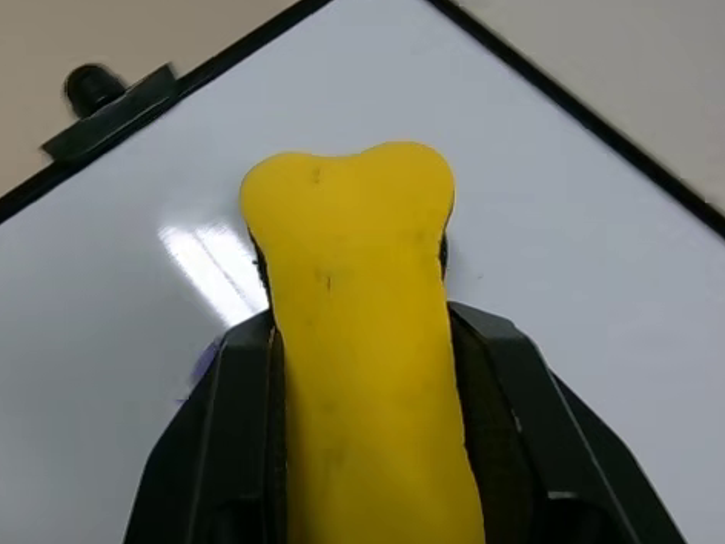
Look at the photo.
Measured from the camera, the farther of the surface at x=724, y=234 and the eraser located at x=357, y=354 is the surface at x=724, y=234.
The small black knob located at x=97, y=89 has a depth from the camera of 13.1 cm.
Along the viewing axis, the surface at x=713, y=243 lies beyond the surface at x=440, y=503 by 4.2 cm.
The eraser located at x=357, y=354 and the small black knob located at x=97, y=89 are 9.1 cm apart.
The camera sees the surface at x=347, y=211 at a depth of 9.7 cm.
